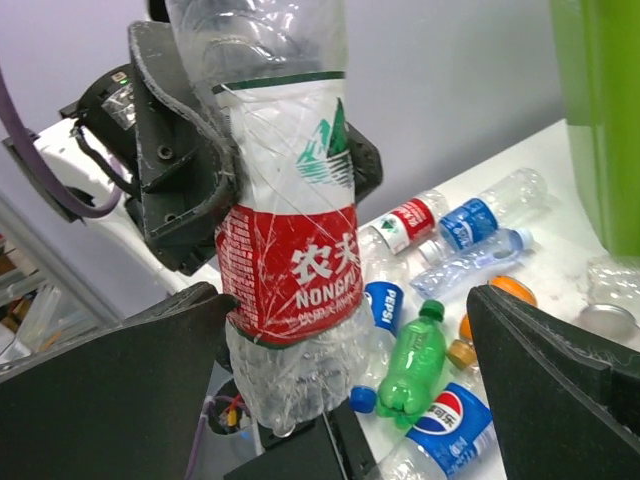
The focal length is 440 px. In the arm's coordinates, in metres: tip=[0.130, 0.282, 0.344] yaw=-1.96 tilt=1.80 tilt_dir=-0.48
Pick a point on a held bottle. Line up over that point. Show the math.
Held bottle: at (288, 270)
Spot straight below the gripper: (345, 292)
Offset right in the image ≈ -0.010 m
Offset up in the image ≈ -0.007 m (measured parallel to the ground, though from here the point appears above the landing spot)
Image right, in the arm's axes = (cos(yaw), sin(yaw)) = (cos(-1.96), sin(-1.96)) = (-0.379, -0.925)
Image up, in the arm's axes = (-sin(yaw), cos(yaw)) = (0.925, -0.379)
Move = offset right × image right + offset up × image up = -0.010 × (-0.379, -0.925) + (-0.007) × (0.925, -0.379) = (-0.003, 0.012) m
New position = tip + move = (0.130, 0.282) + (-0.003, 0.012) = (0.127, 0.294) m
Distance to move = √((-0.003)² + 0.012²) = 0.012 m
Lined up before moving (within 0.02 m)? 0.012 < 0.02, so yes
